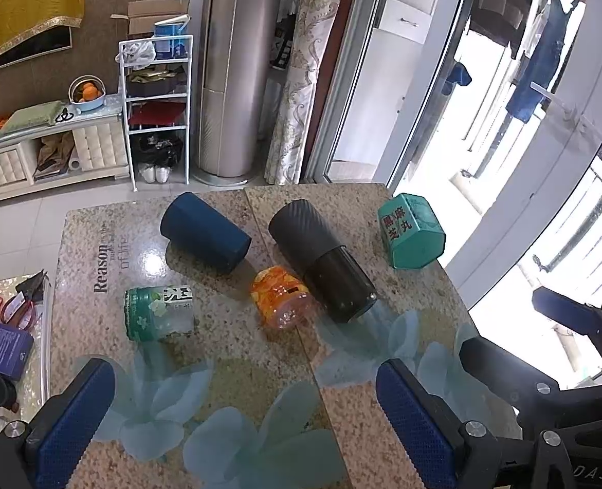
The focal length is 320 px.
Looking through the camera, the spot at <472, 236> is about 914 mm away.
The estimated depth of the spot at <469, 195> from the camera is 2414 mm.
The distance from the camera to the spot at <300, 256> is 422 mm.
The distance from the camera to the spot at <500, 329> is 1686 mm.
From the lens, the spot at <41, 241> is about 1189 mm away.
